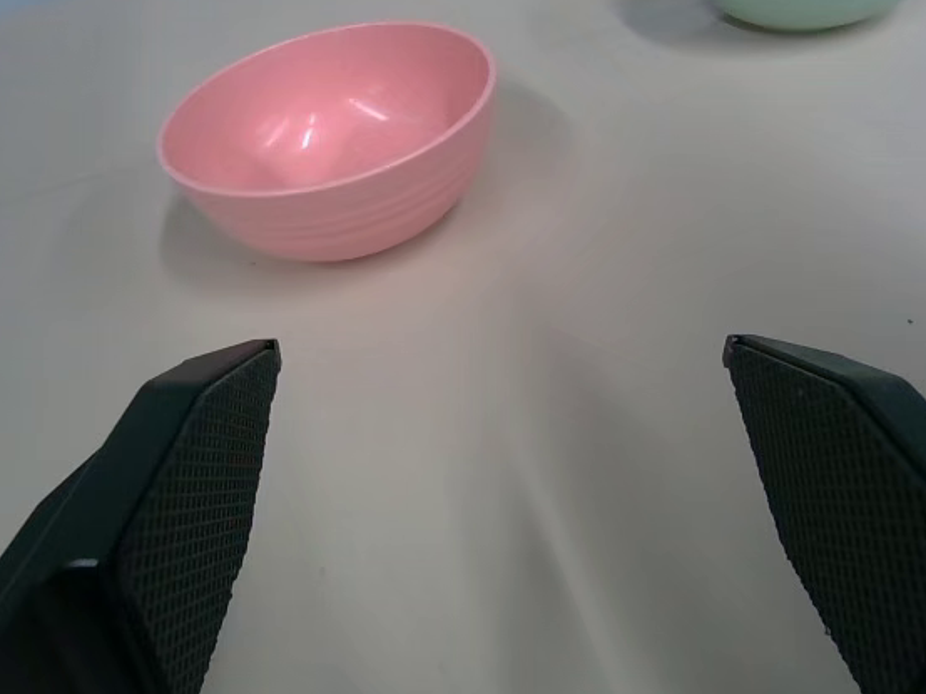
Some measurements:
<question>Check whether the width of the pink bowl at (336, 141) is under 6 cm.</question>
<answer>No</answer>
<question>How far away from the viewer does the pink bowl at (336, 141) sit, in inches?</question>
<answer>~12.5 in</answer>
